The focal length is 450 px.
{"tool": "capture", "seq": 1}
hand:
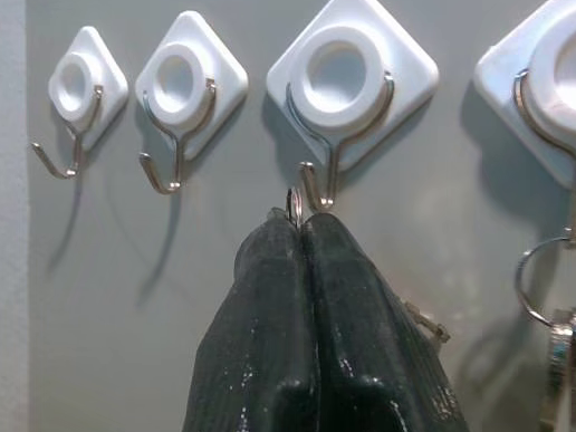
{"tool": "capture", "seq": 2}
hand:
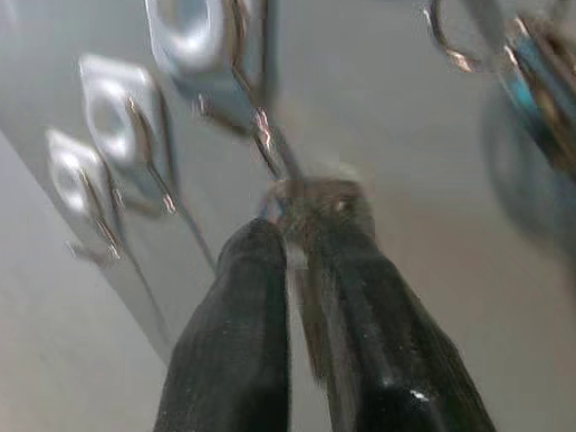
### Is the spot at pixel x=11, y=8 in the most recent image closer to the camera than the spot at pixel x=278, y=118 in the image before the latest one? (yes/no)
No.

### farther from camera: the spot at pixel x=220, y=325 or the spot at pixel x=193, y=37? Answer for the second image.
The spot at pixel x=193, y=37.

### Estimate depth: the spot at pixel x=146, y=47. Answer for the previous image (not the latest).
17.1 cm.

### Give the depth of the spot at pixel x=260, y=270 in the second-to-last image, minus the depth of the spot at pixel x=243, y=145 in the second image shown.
-6.0 cm.

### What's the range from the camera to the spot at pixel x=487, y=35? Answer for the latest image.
8.1 cm.

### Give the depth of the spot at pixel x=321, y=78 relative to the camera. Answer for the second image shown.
10.8 cm.

